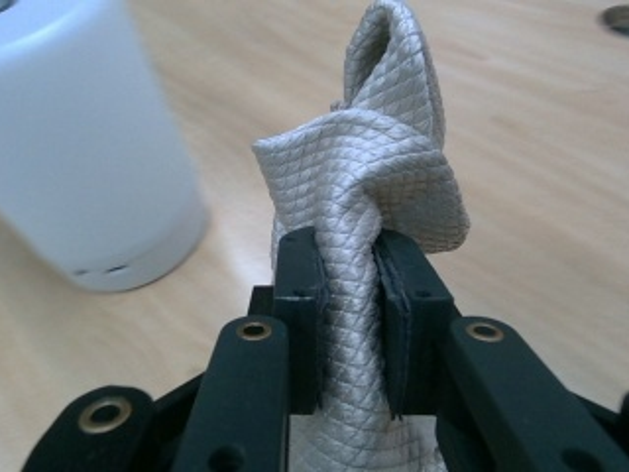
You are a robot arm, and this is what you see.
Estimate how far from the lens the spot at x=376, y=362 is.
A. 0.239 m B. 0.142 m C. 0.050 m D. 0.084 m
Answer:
D. 0.084 m
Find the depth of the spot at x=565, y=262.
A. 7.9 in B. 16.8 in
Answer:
A. 7.9 in
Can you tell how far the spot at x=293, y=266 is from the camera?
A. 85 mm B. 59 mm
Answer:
A. 85 mm
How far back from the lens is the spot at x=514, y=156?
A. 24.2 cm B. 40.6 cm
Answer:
A. 24.2 cm
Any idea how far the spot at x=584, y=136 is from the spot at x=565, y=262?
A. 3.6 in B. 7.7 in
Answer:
A. 3.6 in
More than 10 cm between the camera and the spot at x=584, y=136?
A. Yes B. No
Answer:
A. Yes
